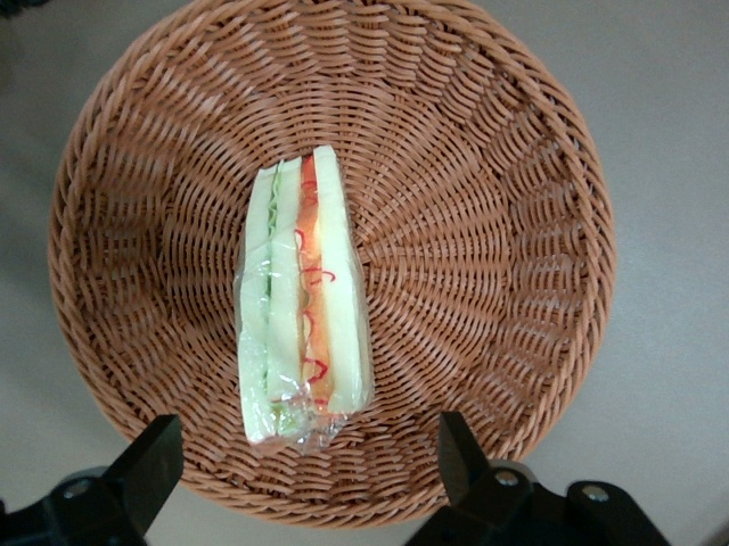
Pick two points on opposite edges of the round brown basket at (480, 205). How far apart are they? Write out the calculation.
Real size ~ 29.0 cm
Edge pixels: (50, 263), (614, 263)
Apparent size = 614 - 50 = 564 px
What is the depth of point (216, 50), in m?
0.224
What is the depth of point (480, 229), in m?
0.260
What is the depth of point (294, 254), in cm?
20.1
